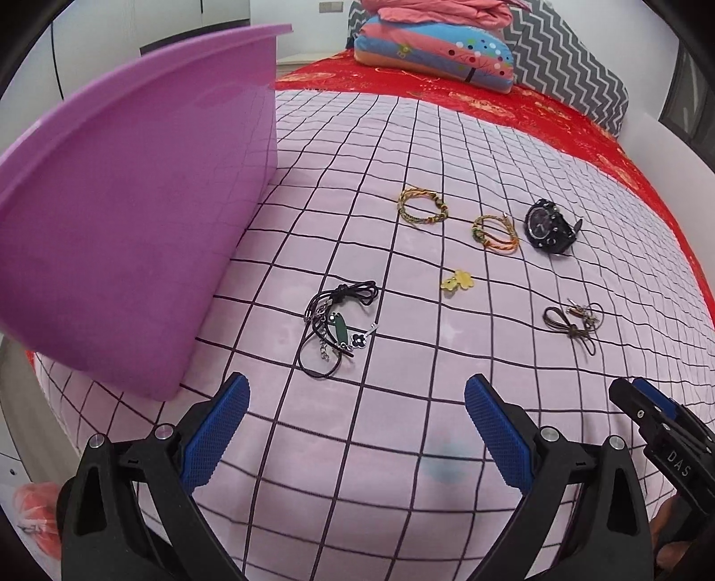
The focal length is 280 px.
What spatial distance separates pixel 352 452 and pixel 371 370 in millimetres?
58

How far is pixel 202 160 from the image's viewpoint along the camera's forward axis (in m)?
0.139

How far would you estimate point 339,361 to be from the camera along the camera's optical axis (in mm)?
181

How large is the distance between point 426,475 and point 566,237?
0.280m

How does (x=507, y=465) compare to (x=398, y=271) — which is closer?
(x=507, y=465)

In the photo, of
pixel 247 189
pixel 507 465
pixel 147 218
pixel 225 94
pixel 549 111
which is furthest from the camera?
pixel 549 111

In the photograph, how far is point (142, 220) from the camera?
0.329ft

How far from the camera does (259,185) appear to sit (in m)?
0.259

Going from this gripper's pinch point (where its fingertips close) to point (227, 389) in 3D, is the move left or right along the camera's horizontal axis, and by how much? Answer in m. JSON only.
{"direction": "left", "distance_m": 0.050}

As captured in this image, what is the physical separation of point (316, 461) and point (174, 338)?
0.404ft

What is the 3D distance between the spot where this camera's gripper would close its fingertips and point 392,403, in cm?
5.9

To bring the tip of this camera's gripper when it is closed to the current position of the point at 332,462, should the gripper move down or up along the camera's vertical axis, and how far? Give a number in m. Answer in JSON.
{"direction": "down", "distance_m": 0.067}

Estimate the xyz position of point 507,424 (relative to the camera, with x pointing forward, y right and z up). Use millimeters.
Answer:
(73, 49, -42)

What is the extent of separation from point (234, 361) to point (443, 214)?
0.242 metres

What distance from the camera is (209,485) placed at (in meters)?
0.129

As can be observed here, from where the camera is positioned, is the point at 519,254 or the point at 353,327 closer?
the point at 353,327

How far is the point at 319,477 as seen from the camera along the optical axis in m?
0.141

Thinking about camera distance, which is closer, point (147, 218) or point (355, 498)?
point (147, 218)

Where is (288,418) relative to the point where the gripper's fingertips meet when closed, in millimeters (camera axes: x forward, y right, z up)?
(30, -45, -42)

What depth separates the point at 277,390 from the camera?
0.554 feet

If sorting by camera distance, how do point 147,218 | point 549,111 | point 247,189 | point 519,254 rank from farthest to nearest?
point 549,111
point 519,254
point 247,189
point 147,218

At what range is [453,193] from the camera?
30.0 cm

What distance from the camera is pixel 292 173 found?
0.304 metres

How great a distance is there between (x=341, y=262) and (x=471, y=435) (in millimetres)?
169

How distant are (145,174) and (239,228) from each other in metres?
0.141

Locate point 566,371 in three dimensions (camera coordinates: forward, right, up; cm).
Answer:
(18.4, 18.4, -6.5)

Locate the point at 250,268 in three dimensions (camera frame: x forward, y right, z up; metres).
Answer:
(0.220, -0.092, 0.025)
